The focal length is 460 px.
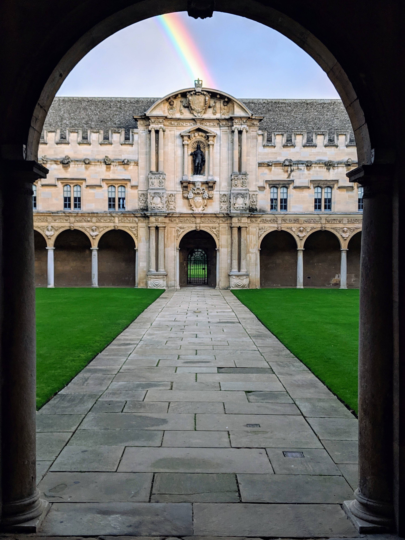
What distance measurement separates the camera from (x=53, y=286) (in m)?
32.1

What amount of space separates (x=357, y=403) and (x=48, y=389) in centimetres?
463

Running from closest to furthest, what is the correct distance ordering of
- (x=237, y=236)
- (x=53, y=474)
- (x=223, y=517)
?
(x=223, y=517)
(x=53, y=474)
(x=237, y=236)

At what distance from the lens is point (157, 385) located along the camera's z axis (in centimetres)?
745

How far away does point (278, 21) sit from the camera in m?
4.25

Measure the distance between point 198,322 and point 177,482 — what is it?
11.0 m

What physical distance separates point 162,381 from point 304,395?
2336 mm

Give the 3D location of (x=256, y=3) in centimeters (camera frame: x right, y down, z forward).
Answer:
(48, -238, 408)

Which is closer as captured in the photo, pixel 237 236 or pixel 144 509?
pixel 144 509

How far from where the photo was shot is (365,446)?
3863mm

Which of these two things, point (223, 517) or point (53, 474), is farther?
point (53, 474)

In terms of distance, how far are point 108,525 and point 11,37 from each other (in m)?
3.98

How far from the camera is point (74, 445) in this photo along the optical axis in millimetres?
5062

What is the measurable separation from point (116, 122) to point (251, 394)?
101ft

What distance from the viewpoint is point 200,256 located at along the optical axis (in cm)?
3625

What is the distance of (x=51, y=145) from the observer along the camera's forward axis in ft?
103

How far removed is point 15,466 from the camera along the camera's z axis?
3.76 m

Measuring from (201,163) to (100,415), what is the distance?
88.9 ft

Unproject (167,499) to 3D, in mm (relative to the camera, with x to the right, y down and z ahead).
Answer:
(-304, 1975, 3941)

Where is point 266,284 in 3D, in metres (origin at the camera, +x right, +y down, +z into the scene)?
(4.82, 1.13, 34.56)

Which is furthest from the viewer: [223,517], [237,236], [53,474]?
[237,236]

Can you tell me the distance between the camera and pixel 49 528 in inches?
140

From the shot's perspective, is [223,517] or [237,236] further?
[237,236]
